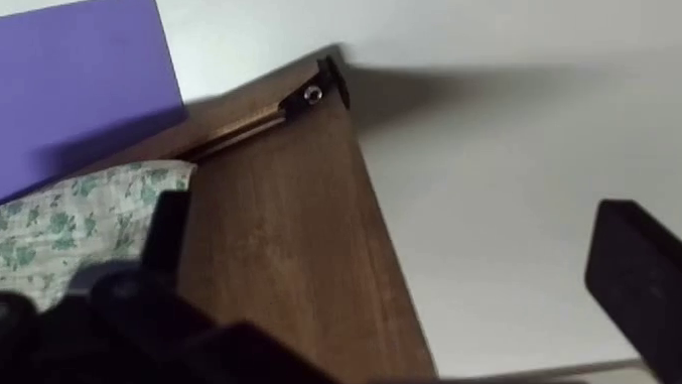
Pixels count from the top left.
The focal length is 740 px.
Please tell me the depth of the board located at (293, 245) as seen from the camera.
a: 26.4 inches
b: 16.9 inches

b

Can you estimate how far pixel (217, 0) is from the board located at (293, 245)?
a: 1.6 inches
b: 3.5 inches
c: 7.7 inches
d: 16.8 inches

c

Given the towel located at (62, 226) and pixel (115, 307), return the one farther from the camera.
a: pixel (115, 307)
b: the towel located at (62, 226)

b

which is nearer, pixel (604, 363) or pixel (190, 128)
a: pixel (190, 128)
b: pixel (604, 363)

a

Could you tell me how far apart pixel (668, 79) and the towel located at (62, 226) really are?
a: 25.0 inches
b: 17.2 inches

b

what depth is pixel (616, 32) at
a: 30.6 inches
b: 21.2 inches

b

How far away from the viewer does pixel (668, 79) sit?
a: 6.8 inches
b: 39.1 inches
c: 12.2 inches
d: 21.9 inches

d

